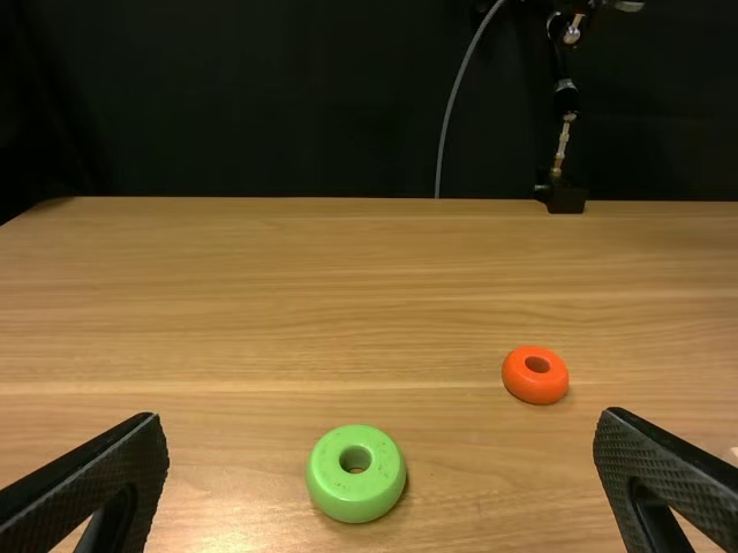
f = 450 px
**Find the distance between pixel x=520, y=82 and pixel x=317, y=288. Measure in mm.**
approx. 441 millimeters

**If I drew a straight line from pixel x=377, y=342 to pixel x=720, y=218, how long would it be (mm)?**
approx. 521 millimeters

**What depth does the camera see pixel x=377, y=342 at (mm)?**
approx. 350 millimeters

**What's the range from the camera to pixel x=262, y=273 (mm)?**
approx. 435 millimeters

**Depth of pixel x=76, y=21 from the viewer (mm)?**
approx. 575 millimeters

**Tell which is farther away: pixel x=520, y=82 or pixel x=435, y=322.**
pixel x=520, y=82

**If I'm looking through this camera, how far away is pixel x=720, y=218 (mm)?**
approx. 582 millimeters

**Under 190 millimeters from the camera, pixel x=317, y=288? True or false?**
false

